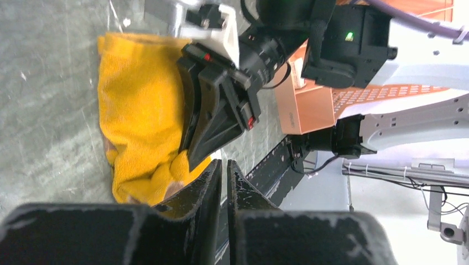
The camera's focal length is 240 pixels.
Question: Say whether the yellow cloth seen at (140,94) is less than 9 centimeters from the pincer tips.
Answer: Nope.

